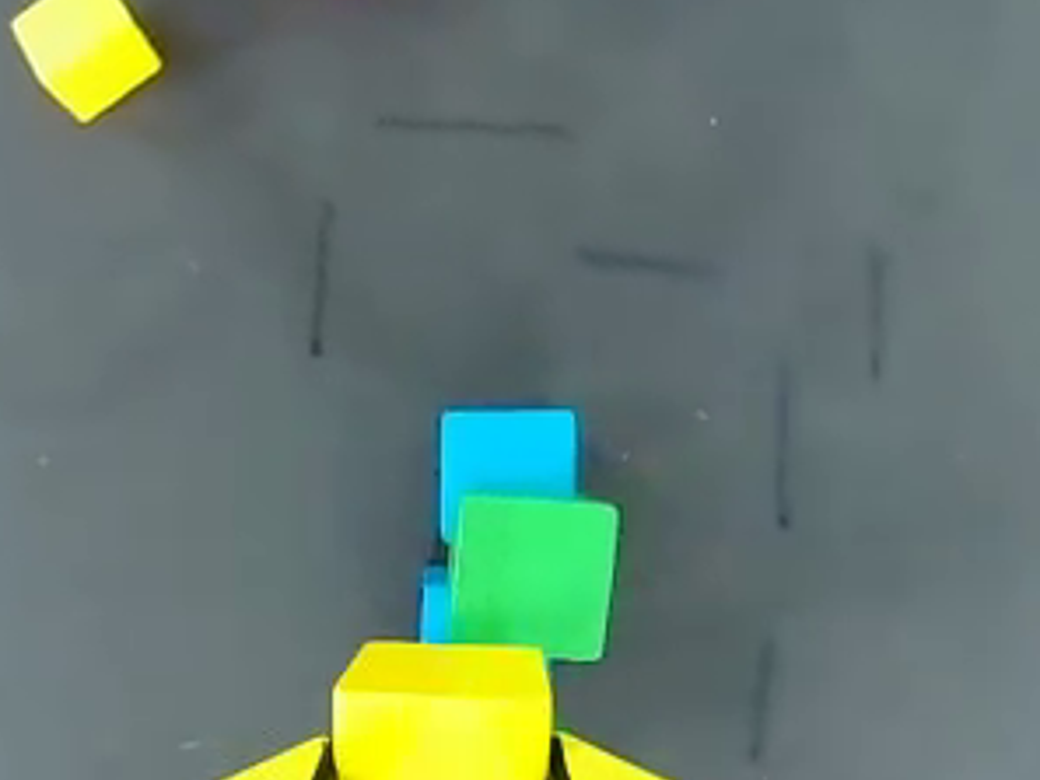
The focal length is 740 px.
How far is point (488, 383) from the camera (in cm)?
19.2
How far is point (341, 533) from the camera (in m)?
0.192
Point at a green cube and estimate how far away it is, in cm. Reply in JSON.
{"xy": [534, 557], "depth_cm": 13.5}
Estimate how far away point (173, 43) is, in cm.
18.3
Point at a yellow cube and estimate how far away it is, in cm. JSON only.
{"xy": [82, 40], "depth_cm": 15.4}
